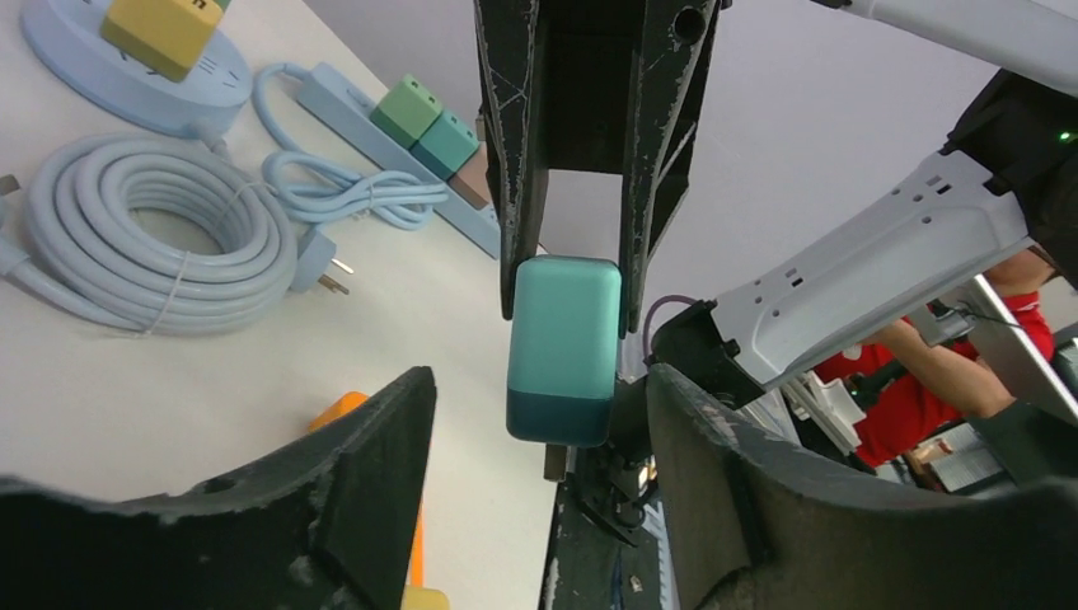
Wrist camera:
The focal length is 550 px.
The teal plug at <567, 304> is fixed in place. Closer to the camera or farther from it: which way does the yellow plug at <159, 31> have to go to reach it?
Answer: Closer.
Is the teal plug at <567, 304> to the left or right of the yellow plug at <159, 31> in the image?
Answer: Right.
To get to the yellow plug at <159, 31>, does the teal plug at <567, 304> need to travel up or down in the frame?
Answer: Up.
